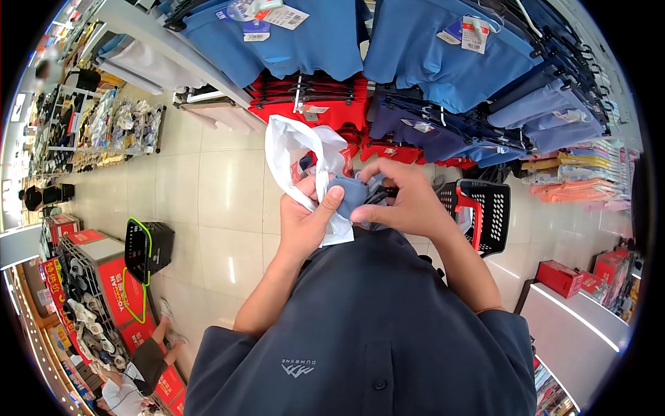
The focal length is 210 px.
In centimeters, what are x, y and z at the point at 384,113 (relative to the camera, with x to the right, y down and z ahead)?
(18.1, -27.5, 57.2)

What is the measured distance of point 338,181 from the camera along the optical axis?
10.41 inches

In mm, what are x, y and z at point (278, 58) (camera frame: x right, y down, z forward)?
(-87, -288, 336)

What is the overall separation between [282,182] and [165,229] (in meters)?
1.702

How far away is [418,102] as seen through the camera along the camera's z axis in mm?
518

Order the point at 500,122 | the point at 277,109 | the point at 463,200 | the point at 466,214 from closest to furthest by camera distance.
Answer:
the point at 500,122 → the point at 277,109 → the point at 463,200 → the point at 466,214

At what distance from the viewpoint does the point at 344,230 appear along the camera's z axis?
1.105 feet

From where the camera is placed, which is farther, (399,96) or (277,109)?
(277,109)

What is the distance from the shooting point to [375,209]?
250 millimetres

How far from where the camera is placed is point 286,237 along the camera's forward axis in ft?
0.914

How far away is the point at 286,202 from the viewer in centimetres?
27.5

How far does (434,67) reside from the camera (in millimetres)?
338

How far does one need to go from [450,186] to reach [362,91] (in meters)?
0.623

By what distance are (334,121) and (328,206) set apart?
0.518 m

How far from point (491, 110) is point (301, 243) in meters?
0.602

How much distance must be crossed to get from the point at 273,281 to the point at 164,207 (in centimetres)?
185.1

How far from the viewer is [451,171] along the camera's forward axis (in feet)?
4.204

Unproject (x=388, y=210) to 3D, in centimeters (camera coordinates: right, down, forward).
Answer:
(7.8, 0.5, 24.8)

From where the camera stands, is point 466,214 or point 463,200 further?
point 466,214

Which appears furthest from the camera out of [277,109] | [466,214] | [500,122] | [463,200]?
[466,214]

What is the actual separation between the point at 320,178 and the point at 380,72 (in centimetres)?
34.2

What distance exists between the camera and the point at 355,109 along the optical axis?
0.554 m
